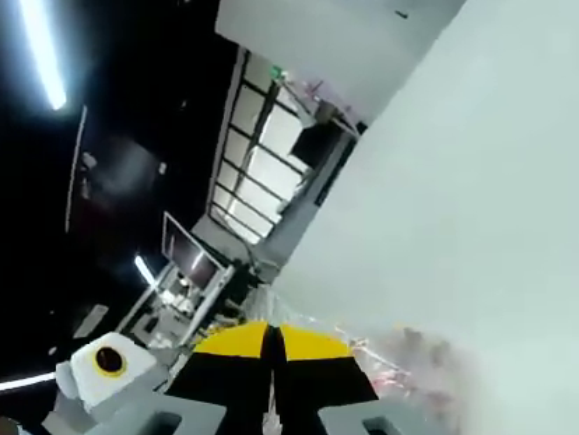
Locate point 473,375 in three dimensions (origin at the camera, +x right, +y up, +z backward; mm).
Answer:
(93, -81, -112)

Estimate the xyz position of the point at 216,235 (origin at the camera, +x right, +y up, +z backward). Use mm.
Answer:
(-1449, -375, -5761)

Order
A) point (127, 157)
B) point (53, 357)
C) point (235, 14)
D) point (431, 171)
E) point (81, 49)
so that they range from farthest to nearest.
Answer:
1. point (53, 357)
2. point (235, 14)
3. point (81, 49)
4. point (127, 157)
5. point (431, 171)

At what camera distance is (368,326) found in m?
0.250

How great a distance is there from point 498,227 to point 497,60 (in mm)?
276

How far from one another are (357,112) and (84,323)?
17.861 feet

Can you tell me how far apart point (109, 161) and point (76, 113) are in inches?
78.81

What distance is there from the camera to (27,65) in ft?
4.208

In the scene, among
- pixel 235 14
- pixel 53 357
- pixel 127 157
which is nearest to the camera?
pixel 127 157

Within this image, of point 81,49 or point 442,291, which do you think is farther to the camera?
point 81,49

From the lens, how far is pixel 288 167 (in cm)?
460.0

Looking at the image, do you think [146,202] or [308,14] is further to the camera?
[308,14]

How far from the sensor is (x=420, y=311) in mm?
197

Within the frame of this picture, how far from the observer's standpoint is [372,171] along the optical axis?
0.660 m

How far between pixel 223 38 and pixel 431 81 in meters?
3.358

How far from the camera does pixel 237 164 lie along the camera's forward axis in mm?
5031

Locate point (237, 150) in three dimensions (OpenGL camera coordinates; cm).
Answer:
(-87.0, 111.8, -480.2)

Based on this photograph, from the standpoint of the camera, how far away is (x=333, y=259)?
50.9cm

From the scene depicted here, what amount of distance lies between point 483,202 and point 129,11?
2856 mm

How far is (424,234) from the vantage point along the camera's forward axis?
26.4cm

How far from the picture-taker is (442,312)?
17.1 cm

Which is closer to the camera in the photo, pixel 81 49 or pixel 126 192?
pixel 126 192

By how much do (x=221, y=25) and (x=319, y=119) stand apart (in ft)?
5.042
